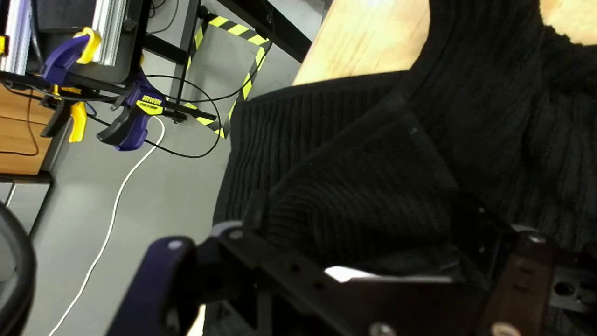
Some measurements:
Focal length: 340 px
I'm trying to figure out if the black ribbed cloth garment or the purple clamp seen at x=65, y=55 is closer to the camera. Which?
black ribbed cloth garment
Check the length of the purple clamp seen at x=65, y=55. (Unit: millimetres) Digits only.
67
